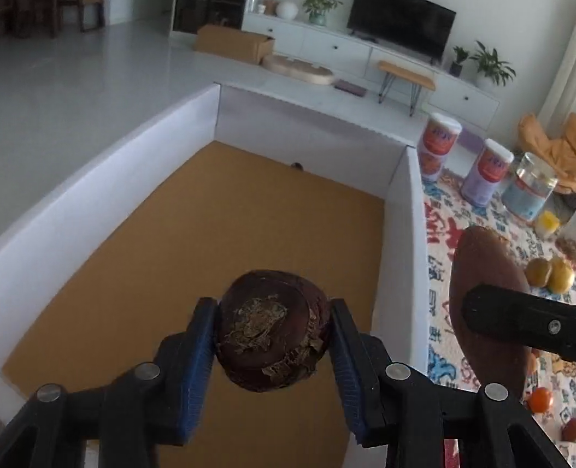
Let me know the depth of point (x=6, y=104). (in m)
1.463 m
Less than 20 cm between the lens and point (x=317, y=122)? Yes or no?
No
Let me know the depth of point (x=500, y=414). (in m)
0.058 m
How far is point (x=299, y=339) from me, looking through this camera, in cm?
9.6 cm
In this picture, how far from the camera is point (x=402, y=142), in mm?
432 mm
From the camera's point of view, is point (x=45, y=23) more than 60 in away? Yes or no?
Yes
